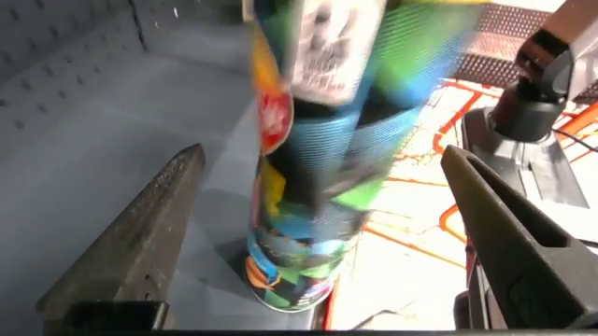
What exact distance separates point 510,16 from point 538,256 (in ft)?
3.04

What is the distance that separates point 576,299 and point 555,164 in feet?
1.67

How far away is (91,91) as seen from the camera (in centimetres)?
32.0

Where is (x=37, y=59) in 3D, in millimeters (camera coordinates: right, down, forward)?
(-232, -98, 268)

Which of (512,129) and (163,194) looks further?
(512,129)

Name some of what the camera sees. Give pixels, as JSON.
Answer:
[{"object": "grey shelf", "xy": [84, 140]}, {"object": "chip can", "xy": [313, 202]}]

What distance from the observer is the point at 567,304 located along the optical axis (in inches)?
2.63

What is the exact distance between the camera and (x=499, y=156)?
47.5cm

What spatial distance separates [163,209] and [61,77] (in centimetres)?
30.0

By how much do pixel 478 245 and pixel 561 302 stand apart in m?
0.03

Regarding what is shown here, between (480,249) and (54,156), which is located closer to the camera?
(480,249)

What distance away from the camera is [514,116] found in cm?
45.2

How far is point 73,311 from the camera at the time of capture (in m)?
0.06

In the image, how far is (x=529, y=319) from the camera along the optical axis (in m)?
0.08

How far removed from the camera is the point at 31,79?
0.875 ft

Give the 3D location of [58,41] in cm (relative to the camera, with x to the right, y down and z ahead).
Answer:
(-22.4, -11.9, 28.1)

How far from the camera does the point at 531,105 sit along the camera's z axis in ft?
1.42

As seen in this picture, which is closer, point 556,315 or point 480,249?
point 556,315
